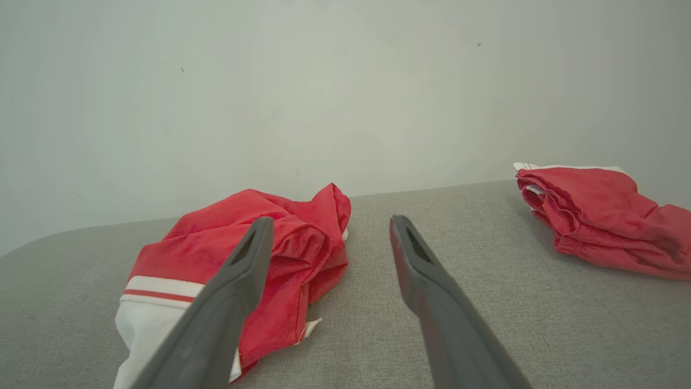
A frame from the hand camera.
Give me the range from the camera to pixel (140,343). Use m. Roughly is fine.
0.19m

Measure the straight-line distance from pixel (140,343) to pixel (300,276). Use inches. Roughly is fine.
5in

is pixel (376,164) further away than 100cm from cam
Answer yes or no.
no

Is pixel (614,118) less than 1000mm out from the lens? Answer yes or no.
yes

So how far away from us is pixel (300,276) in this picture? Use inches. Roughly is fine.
9in

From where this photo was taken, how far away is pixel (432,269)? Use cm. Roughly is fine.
8cm

